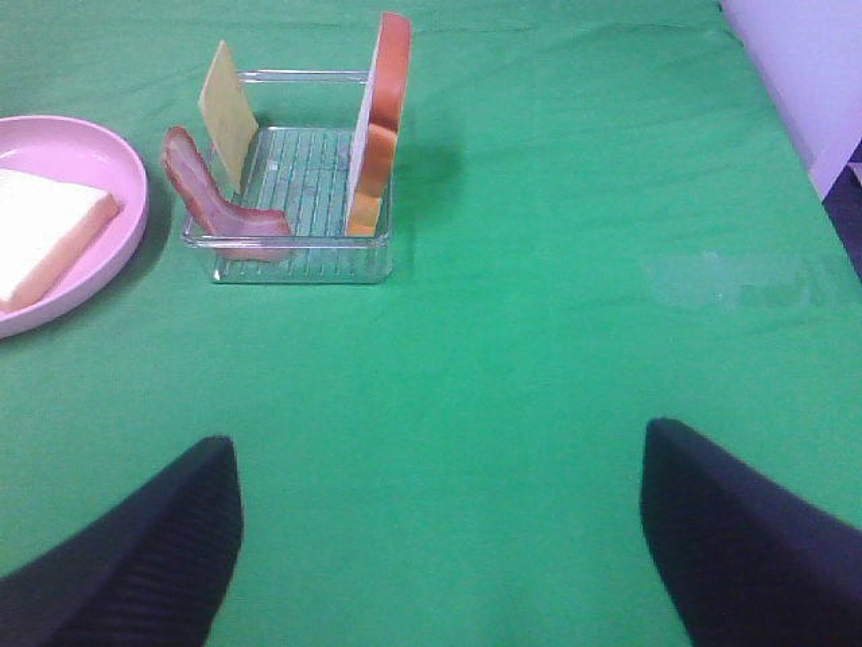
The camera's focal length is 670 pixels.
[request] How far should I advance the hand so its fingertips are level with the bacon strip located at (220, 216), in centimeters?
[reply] 35.7
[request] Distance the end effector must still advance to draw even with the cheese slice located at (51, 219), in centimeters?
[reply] 35.4
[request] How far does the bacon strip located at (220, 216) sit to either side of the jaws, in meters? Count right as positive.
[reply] -0.138
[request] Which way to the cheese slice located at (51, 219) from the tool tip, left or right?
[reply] left
